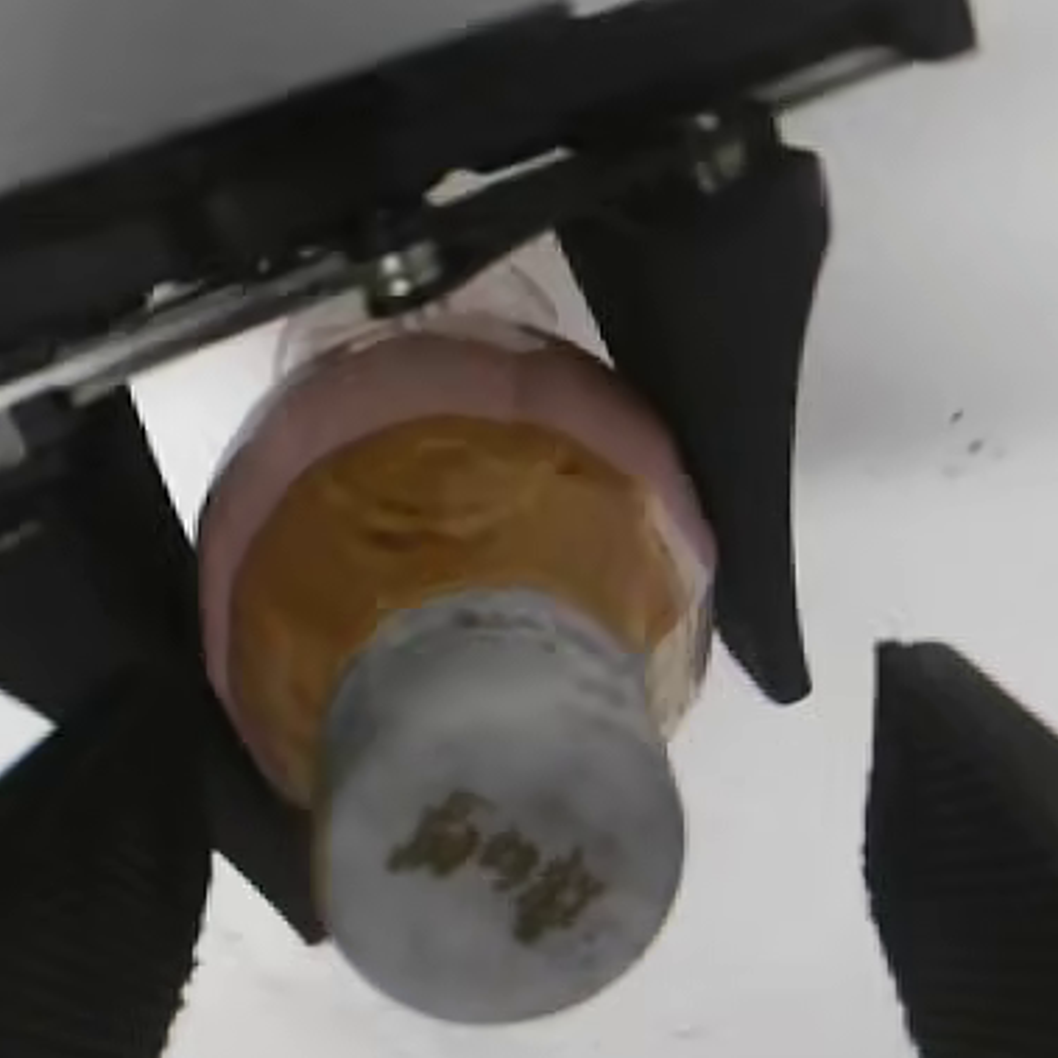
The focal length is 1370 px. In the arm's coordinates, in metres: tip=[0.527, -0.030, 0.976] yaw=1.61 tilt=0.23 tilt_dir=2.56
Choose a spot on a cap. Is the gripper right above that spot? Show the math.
Cap: pixel (501, 813)
Spot straight below the gripper: (548, 754)
Gap right in the image: about -0.008 m
Gap up in the image: about 0.010 m (as if seen from straight overhead; perspective puts the point's pixel below the landing spot)
Image right, in the arm's axes = (cos(yaw), sin(yaw)) = (cos(1.61), sin(1.61)) = (-0.039, 0.999)
Image up, in the arm's axes = (-sin(yaw), cos(yaw)) = (-0.999, -0.039)
Move = gap right * image right + gap up * image up = -0.008 * (-0.039, 0.999) + 0.010 * (-0.999, -0.039) = (-0.010, -0.008) m
Target = tip + move = (0.527, -0.030) + (-0.010, -0.008) = (0.517, -0.038) m
Length of the move = sqrt((-0.010)^2 + (-0.008)^2) = 0.013 m
Lined up (within 0.02 m)? 0.013 < 0.02, so yes
